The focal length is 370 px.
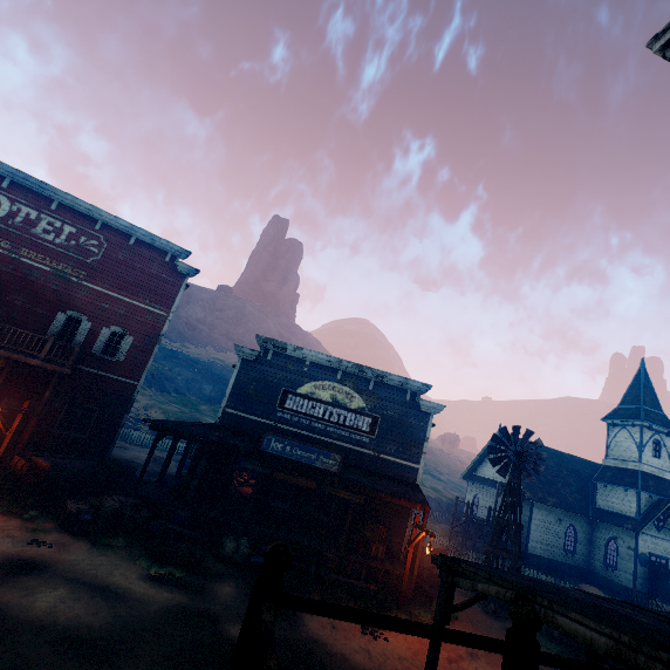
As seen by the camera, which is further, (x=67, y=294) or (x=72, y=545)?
(x=67, y=294)

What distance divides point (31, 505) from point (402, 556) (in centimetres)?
1440

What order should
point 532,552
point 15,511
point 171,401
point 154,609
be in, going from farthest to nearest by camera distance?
point 171,401 > point 532,552 > point 15,511 > point 154,609

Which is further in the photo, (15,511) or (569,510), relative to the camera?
(569,510)

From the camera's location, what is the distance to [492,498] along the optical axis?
1423 inches

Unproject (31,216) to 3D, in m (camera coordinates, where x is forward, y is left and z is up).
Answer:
(18.71, 14.84, 5.83)

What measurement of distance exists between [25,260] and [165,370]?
3867 cm

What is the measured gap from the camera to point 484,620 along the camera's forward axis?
15244 mm

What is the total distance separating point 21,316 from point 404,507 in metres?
20.1

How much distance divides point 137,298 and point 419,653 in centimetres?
1996

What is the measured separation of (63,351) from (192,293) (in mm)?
63603

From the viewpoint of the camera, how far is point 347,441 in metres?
18.1

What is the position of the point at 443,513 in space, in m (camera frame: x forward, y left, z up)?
(43.59, -12.64, -20.70)

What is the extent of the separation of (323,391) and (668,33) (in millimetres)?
16144

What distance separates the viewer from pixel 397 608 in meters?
13.8

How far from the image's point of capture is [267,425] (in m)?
18.1

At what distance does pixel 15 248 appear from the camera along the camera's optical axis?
18.3 metres

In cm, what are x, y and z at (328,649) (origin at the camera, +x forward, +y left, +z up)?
(1019, 15, -837)

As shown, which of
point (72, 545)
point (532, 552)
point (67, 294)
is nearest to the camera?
point (72, 545)

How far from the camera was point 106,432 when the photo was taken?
19.6 meters

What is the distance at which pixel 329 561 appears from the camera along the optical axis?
47.2 feet

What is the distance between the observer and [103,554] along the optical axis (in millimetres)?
11853

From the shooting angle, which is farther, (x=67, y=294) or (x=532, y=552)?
(x=532, y=552)
